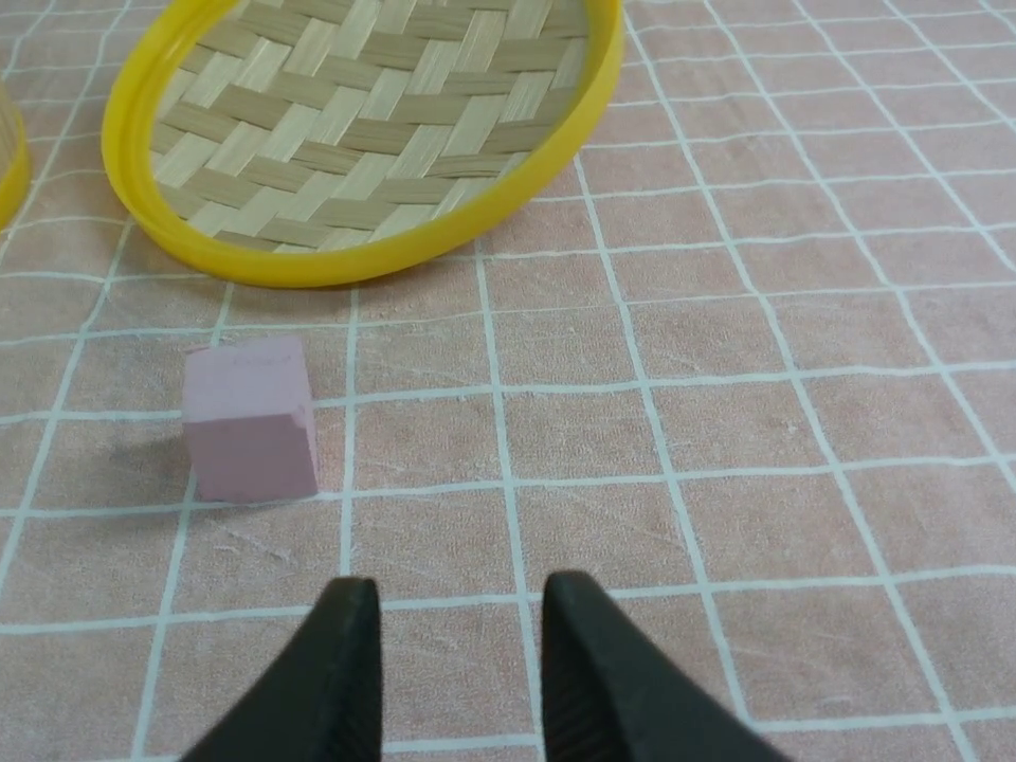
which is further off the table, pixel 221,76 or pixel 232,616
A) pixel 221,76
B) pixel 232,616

A)

